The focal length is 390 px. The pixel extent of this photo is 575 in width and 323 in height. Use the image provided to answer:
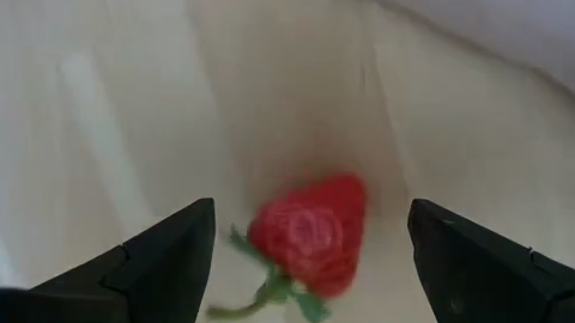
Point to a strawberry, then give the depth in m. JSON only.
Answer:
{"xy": [308, 235], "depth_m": 0.103}

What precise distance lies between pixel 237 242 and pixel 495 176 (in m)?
0.080

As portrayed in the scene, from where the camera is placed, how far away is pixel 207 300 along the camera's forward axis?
13.5 centimetres

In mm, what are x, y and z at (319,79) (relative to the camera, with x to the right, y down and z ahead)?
(9, -24, 114)

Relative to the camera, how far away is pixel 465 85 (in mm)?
110

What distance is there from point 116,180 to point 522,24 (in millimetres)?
131

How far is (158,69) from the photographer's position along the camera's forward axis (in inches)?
4.67

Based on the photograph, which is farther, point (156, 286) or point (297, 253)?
point (297, 253)

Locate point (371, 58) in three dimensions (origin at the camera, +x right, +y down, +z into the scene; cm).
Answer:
(2.4, -3.0, 11.1)

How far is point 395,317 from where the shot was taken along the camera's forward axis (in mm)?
128

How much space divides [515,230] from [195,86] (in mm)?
106

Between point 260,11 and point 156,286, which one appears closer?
point 156,286

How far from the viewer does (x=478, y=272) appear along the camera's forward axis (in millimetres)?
76

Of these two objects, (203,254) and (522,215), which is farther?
(522,215)

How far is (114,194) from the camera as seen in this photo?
130mm

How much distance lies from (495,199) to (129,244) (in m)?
0.101

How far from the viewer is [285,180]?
0.400ft

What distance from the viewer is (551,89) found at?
0.352 feet
